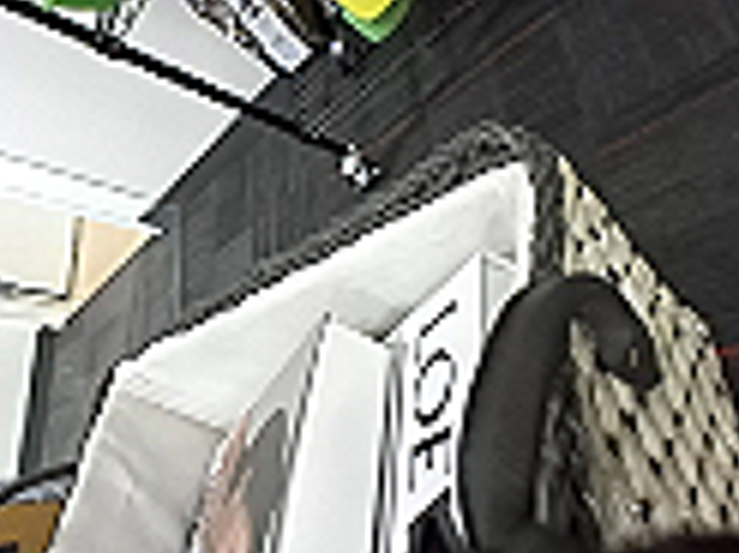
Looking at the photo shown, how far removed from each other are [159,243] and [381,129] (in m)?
1.223

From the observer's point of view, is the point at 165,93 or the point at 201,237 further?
the point at 201,237

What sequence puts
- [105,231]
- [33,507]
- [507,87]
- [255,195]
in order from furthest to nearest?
1. [105,231]
2. [255,195]
3. [33,507]
4. [507,87]

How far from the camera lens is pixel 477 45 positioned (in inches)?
39.98

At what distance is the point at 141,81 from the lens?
1.391m

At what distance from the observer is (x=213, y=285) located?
1.642m

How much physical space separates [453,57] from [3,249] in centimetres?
264.1

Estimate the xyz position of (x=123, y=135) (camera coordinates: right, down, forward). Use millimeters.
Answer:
(-729, -419, 1565)

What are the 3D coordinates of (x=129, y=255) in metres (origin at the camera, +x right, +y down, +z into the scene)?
(-1.037, -0.090, 2.279)

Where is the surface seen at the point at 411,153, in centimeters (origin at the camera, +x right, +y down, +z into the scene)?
(8.8, -25.7, 109.6)

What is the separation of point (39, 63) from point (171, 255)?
781 mm

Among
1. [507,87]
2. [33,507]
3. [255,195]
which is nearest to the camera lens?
[507,87]

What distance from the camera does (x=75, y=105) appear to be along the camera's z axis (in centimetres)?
143.8

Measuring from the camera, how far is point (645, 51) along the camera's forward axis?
76.3cm

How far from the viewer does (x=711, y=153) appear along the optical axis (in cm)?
67.0

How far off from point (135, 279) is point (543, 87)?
1821mm

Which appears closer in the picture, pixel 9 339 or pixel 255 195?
pixel 255 195

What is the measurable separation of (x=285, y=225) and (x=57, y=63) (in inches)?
26.92

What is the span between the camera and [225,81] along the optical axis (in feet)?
4.657

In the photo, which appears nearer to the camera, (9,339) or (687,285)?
(687,285)

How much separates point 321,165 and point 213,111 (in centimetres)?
42.8

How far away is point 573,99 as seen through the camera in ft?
2.747

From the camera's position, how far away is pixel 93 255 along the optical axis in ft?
9.066
